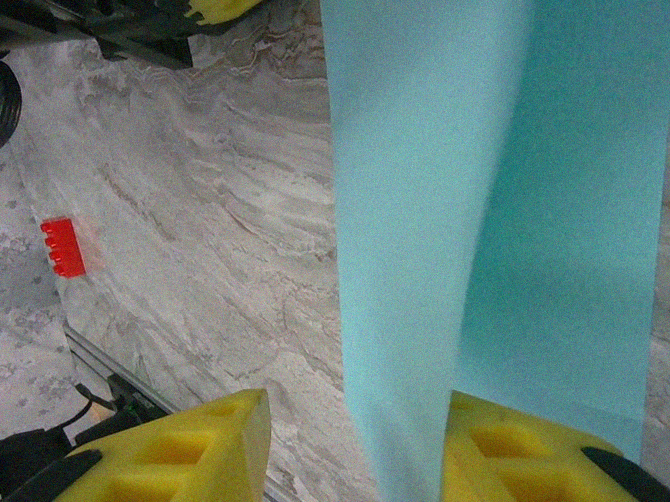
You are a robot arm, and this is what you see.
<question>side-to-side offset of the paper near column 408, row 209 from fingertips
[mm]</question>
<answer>24 millimeters to the right</answer>
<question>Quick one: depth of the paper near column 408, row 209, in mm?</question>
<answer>142 millimeters</answer>
